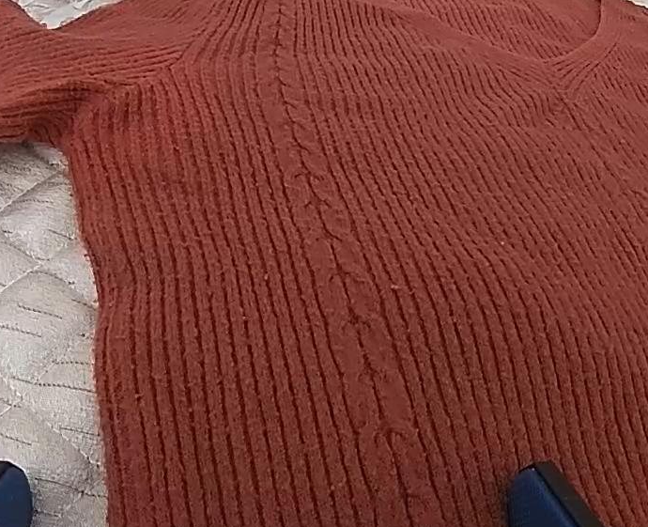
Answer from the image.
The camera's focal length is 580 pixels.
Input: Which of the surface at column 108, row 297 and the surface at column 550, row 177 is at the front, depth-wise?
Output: It looks like the surface at column 108, row 297 is nearer.
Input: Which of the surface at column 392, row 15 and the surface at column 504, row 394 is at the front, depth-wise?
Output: It looks like the surface at column 504, row 394 is nearer.
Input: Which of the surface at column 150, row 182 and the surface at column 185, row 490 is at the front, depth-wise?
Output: It looks like the surface at column 185, row 490 is nearer.
